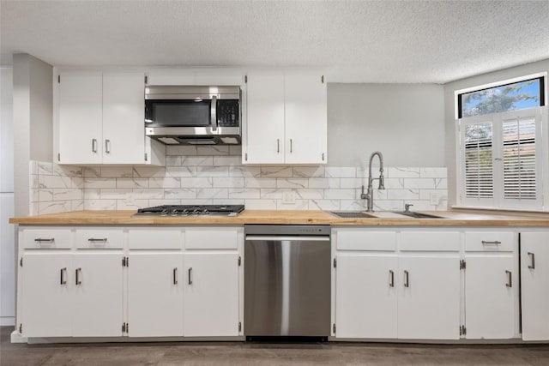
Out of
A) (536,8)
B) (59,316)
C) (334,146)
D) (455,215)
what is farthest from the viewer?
(334,146)

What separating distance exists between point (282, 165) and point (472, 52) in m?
1.85

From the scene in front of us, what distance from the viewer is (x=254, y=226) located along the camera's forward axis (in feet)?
6.51

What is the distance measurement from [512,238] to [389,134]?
54.1 inches

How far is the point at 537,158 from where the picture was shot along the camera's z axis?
228cm

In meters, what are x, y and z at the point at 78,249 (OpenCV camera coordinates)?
(-1.51, 0.51, 1.98)

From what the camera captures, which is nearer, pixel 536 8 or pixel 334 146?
pixel 536 8

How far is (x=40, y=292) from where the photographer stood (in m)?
1.96

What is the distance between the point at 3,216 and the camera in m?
2.27

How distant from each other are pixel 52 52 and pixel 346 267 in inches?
117

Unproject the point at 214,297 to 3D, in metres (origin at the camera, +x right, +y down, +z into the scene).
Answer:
(-0.46, 0.89, 1.98)

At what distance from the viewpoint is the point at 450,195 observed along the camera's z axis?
2695 mm

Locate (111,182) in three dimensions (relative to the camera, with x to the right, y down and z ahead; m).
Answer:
(-1.70, -0.01, 2.69)

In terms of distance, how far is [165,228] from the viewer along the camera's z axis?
1.99 metres

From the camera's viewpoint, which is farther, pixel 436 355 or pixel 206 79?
pixel 206 79

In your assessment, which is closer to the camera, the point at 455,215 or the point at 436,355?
the point at 436,355

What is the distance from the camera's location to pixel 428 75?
8.32 feet

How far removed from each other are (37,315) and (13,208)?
983 millimetres

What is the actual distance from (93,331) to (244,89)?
2.31m

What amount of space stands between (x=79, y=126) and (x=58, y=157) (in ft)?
1.11

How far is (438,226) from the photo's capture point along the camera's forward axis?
1.98 m

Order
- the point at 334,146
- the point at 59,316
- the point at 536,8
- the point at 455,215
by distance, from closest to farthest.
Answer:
the point at 536,8 → the point at 59,316 → the point at 455,215 → the point at 334,146

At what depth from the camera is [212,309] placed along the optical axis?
6.50ft
